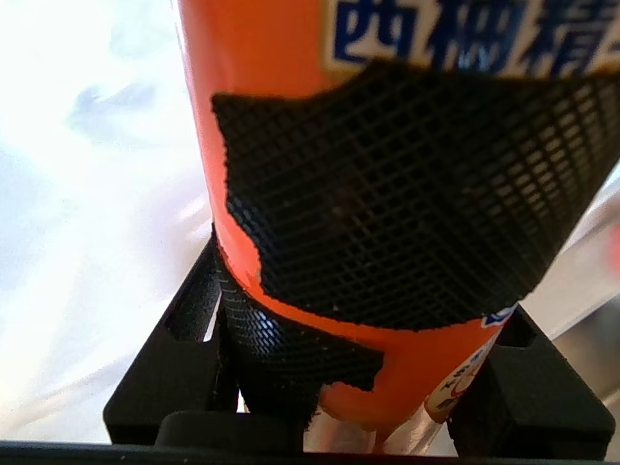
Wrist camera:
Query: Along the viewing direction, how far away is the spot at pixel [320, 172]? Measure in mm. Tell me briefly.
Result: Approximately 51 mm.
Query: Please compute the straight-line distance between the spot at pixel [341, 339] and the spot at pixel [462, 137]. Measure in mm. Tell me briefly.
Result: Just about 36 mm.
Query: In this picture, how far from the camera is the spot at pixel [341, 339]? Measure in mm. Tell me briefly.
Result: About 67 mm from the camera.
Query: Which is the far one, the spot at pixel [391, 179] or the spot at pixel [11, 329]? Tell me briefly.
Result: Farther: the spot at pixel [11, 329]
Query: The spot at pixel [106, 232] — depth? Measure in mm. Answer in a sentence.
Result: The camera is 426 mm from the spot at pixel [106, 232].
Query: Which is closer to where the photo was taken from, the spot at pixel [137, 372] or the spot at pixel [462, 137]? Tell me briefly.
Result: Looks like the spot at pixel [462, 137].
